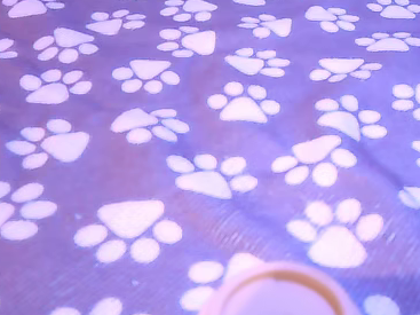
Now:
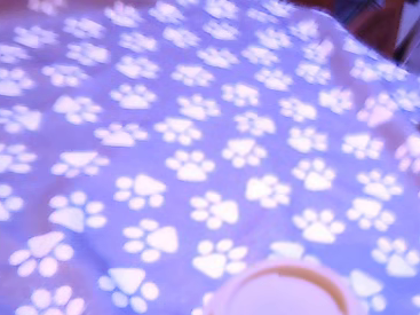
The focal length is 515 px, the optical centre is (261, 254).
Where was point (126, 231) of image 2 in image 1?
[416, 145]
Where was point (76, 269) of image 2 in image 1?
[364, 179]
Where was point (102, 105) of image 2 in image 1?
[360, 15]
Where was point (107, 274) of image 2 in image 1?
[404, 190]
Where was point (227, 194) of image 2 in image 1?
out of view
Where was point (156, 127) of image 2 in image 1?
out of view
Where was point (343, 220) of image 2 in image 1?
out of view
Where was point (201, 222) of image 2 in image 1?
out of view
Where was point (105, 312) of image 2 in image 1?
[418, 234]
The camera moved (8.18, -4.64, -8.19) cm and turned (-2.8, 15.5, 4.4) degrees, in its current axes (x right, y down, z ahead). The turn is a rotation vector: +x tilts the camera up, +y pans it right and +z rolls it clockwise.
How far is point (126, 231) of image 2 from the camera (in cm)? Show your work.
Match in image 1: (416, 145)
Lens distortion: small
Corrected for the turn = (416, 145) rotated by (2.8, -15.5, -4.4) degrees = (264, 117)
Parallax in x = 264 - 126 = 138 px
Pixels from centre = 264 - 261 = 3 px
Depth = (focal length * move right - pixels from centre * move ahead) / parallax = (515 * 8.18 - 3 * (-8.19)) / 138 = (4212.7 - (-24.57)) / 138 = 4237.27 / 138 = 30.7 cm
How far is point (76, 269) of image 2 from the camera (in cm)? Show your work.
Match in image 1: (364, 179)
Lens distortion: small
Corrected for the turn = (364, 179) rotated by (2.8, -15.5, -4.4) degrees = (217, 152)
Parallax in x = 217 - 76 = 141 px
Pixels from centre = 217 - 261 = -44 px
Depth = (focal length * move right - pixels from centre * move ahead) / parallax = (515 * 8.18 - (-44) * (-8.19)) / 141 = (4212.7 - 360.36) / 141 = 3852.34 / 141 = 27.3 cm
